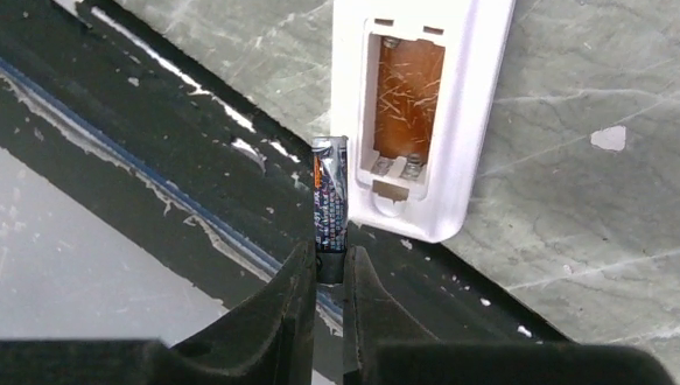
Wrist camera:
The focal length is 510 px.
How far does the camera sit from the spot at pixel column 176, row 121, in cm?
21.6 cm

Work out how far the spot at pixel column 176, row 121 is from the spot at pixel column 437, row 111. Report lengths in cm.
12.1 cm

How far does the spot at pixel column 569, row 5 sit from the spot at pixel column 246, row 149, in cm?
13.0 cm

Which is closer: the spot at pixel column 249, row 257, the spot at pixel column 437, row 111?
The spot at pixel column 437, row 111

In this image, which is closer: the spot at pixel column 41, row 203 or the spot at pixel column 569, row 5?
The spot at pixel column 569, row 5

